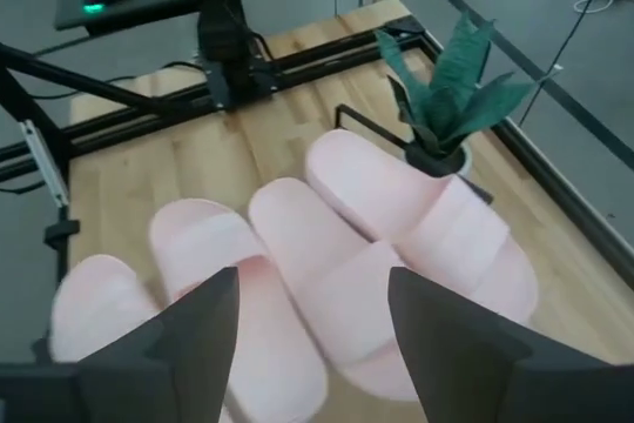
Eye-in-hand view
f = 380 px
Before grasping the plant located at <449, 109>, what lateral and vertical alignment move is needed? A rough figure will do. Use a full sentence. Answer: Lining up the fingers on the plant located at <449, 109> means moving them 18 centimetres to the right and 2 centimetres up.
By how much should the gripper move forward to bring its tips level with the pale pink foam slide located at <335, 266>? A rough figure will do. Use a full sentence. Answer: Along where the gripper points, the separation between its tips and the pale pink foam slide located at <335, 266> is 20 centimetres.
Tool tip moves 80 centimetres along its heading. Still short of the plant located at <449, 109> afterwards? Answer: no
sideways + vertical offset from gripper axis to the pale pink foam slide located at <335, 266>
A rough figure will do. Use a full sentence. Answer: The in-plane displacement from the gripper axis to the pale pink foam slide located at <335, 266> amounts to 3 centimetres to the right and 10 centimetres down.
